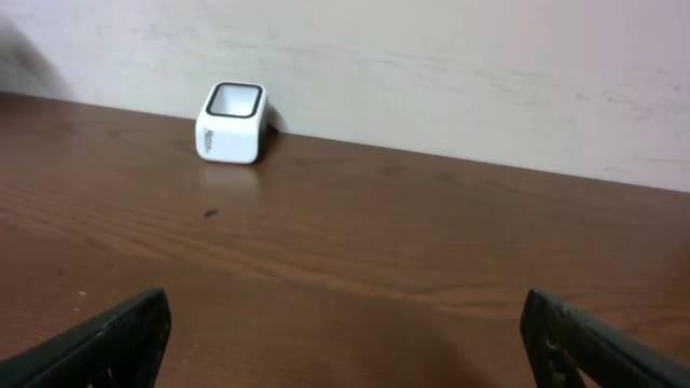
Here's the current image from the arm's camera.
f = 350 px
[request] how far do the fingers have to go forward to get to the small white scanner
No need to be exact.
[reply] 41 cm
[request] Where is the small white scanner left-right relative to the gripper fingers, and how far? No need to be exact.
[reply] left: 16 cm
